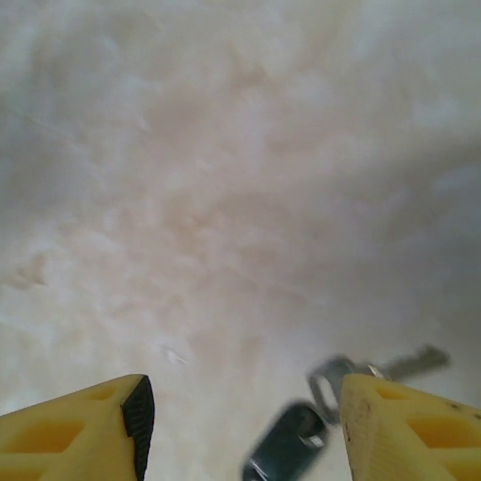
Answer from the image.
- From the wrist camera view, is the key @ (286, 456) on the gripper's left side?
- Nope
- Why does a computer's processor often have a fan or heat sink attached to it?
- It carries away the heat the processor makes, so that it doesn't overheat.
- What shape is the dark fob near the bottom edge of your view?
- It is an elongated rectangle with rounded corners.
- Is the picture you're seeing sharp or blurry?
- It is rather blurry, with soft detail across the surface and the things lying on it.
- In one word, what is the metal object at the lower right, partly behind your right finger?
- Key
